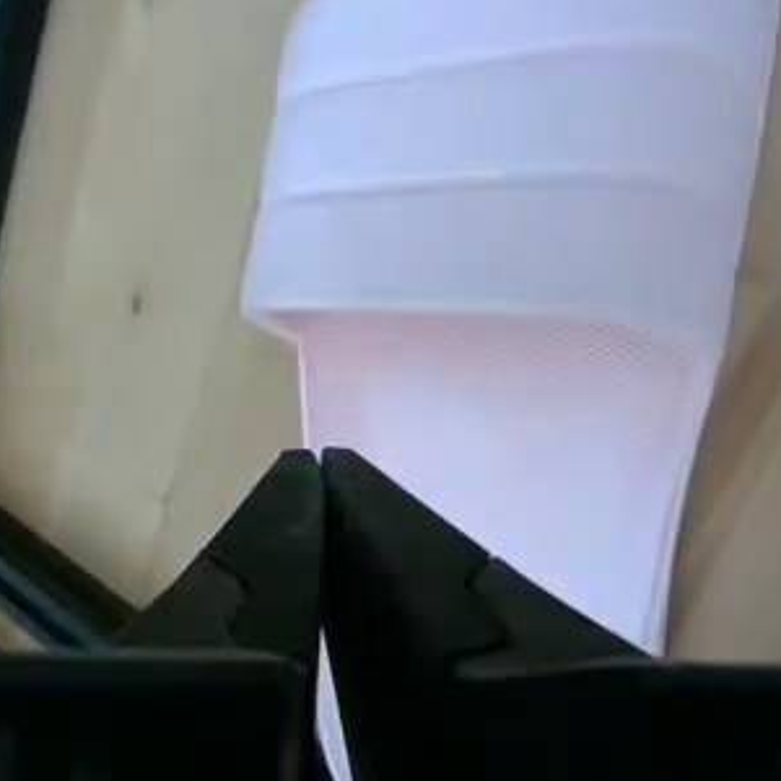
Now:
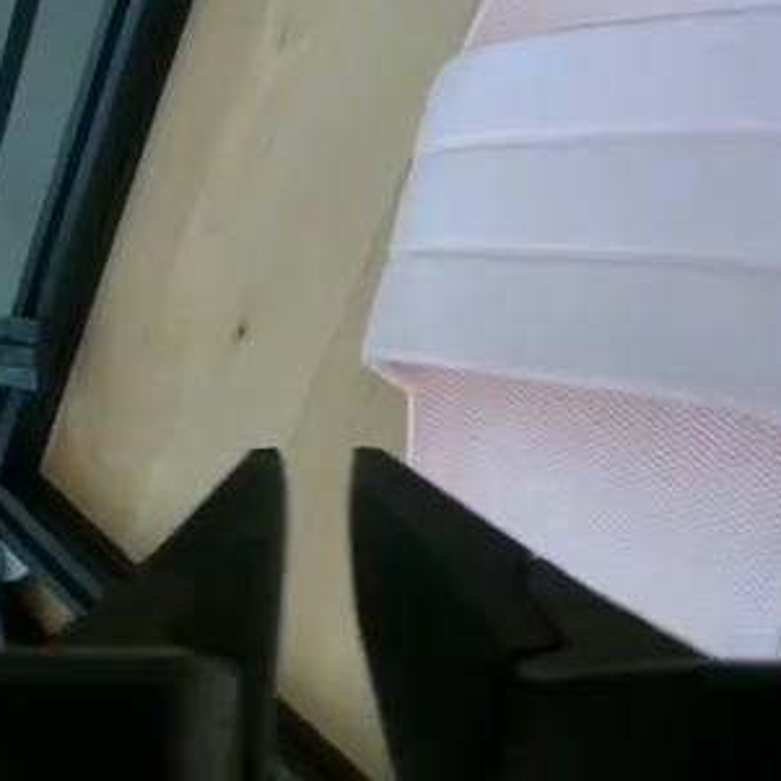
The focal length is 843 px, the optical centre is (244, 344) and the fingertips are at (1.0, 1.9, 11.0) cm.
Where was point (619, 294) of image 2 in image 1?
[477, 219]
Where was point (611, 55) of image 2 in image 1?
out of view
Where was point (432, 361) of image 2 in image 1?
[311, 307]
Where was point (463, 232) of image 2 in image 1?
[328, 172]
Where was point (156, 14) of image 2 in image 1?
out of view
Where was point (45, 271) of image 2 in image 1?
out of view
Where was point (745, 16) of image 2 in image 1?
out of view
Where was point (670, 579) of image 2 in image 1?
[556, 502]
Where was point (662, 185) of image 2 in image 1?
[507, 108]
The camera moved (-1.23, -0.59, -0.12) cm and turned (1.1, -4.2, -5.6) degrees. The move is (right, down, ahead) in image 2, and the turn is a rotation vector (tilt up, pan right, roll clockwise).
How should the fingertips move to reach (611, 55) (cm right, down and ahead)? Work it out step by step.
Same point in image 1: out of view, so can't triangulate
Estimated depth ≈ 15.1 cm
Right of the camera = (x - centre x) * depth / focal length = (611 - 244) * 15.1 / 843 = 6.6 cm
Down from the camera = (y - centre y) * depth / focal length = (55 - 344) * 15.1 / 843 = -5.2 cm
From the fingertips = (right, down, depth) - fingertips = (6.6, -5.2, 15.1) - (1.0, 1.9, 11.0) = (5.6, -7.1, 4.1) cm
Between the fingers? no
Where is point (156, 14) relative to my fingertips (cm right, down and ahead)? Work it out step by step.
Same point in image 1: out of view, so can't triangulate
Estimated depth ≈ 28.0 cm
Right of the camera = (x - centre x) * depth / focal length = (156 - 244) * 28.0 / 843 = -2.9 cm
Down from the camera = (y - centre y) * depth / focal length = (14 - 344) * 28.0 / 843 = -11.0 cm
From the fingertips = (right, down, depth) - fingertips = (-2.9, -11.0, 28.0) - (1.0, 1.9, 11.0) = (-3.9, -12.9, 17.0) cm
Between the fingers? no
